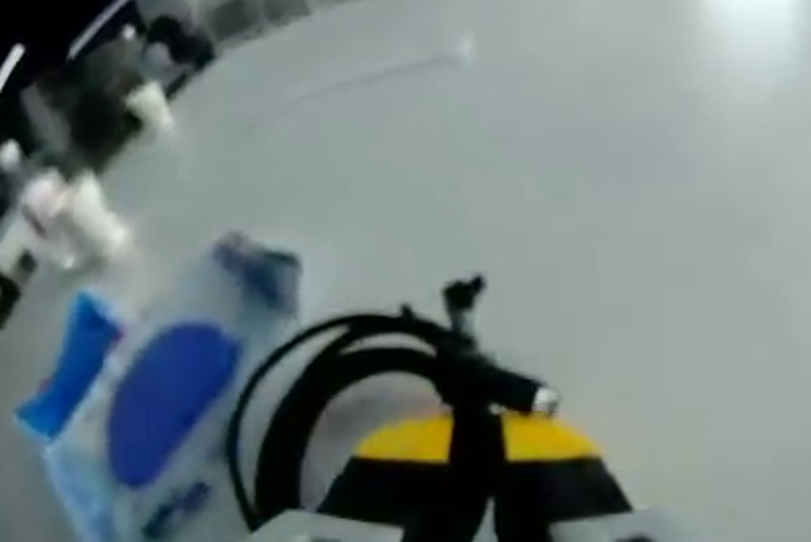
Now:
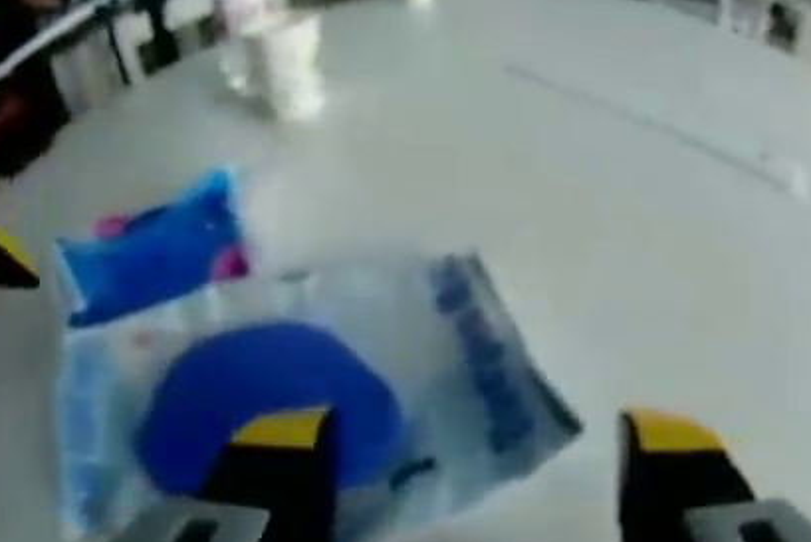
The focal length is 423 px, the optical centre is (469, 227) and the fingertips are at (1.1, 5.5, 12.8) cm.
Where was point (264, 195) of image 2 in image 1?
[118, 302]
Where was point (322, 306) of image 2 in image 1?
[168, 317]
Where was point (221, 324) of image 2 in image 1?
[124, 370]
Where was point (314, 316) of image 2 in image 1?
[166, 324]
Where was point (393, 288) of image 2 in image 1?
[199, 279]
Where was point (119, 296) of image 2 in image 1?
[65, 410]
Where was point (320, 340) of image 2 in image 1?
[173, 330]
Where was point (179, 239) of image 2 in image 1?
[83, 354]
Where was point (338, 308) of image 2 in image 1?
[176, 311]
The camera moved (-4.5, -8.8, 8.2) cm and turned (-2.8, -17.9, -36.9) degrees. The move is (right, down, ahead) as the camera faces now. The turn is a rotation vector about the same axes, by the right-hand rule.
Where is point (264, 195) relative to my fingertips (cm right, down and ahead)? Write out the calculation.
In image 1: (118, 302)
Lens distortion: too large to triangulate
Estimated depth ~ 24.7 cm
Right of the camera ~ -13.1 cm
Down from the camera ~ -2.0 cm
From the fingertips = (right, down, depth) - fingertips = (-13.1, -2.0, 24.7) - (1.1, 5.5, 12.8) = (-14.2, -7.5, 11.9) cm
Between the fingers? no
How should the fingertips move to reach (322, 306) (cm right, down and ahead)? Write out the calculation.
In image 1: (168, 317)
Lens distortion: too large to triangulate
Estimated depth ~ 17.0 cm
Right of the camera ~ -6.3 cm
Down from the camera ~ 3.4 cm
From the fingertips = (right, down, depth) - fingertips = (-6.3, 3.4, 17.0) - (1.1, 5.5, 12.8) = (-7.4, -2.1, 4.2) cm
Between the fingers? no
